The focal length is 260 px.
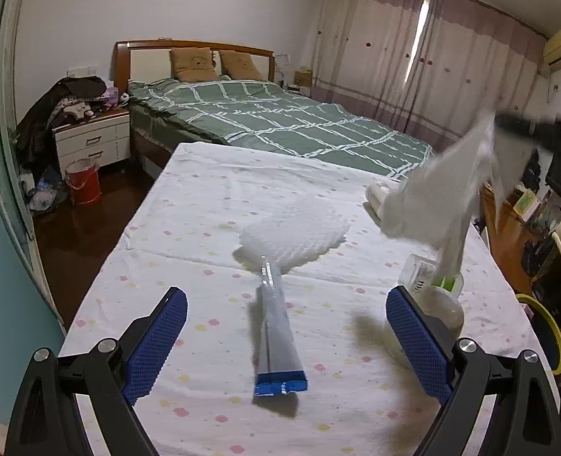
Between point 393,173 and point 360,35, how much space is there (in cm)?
263.7

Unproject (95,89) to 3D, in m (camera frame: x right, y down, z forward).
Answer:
(-1.255, -0.919, 1.250)

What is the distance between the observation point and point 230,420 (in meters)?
0.149

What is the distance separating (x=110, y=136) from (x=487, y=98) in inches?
142.17

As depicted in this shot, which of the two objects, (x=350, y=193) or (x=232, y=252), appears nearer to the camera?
(x=232, y=252)

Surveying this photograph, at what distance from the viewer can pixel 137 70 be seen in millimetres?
1599

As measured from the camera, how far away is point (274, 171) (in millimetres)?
459

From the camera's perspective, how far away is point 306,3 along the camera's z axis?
2536mm

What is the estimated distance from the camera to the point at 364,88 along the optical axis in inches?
110.14

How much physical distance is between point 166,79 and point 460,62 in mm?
3048

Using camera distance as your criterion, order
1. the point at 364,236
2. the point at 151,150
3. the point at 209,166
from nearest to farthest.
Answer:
the point at 364,236 → the point at 209,166 → the point at 151,150

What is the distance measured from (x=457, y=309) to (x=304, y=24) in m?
3.819

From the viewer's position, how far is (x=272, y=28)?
2453 mm

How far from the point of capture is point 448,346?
0.066 meters

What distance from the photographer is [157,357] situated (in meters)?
0.078

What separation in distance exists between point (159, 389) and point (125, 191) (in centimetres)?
175.2

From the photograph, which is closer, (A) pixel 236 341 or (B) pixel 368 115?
(A) pixel 236 341

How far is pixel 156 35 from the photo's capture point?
1.586m

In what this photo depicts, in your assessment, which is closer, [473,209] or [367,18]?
[473,209]

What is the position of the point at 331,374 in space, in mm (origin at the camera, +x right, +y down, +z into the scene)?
(43, 125, 194)

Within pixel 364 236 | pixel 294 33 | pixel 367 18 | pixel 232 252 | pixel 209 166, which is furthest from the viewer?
pixel 294 33

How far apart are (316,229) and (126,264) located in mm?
230

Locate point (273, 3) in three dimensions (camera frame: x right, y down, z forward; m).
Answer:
(-0.094, -2.620, 2.217)
